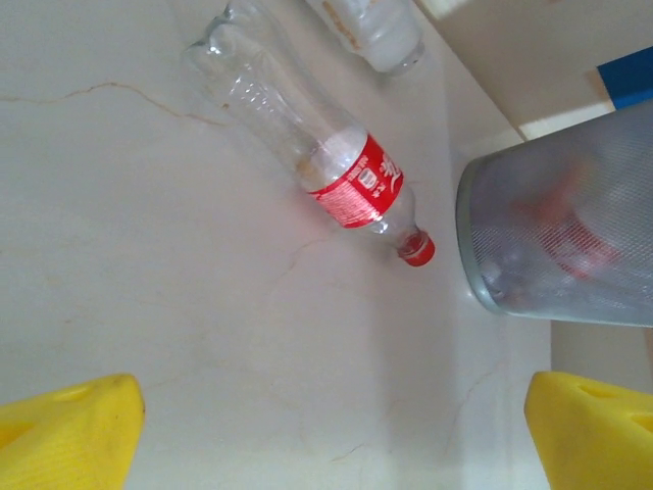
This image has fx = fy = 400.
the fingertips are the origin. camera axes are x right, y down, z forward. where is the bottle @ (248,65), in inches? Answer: [-1.8, -5.3, 5.2]
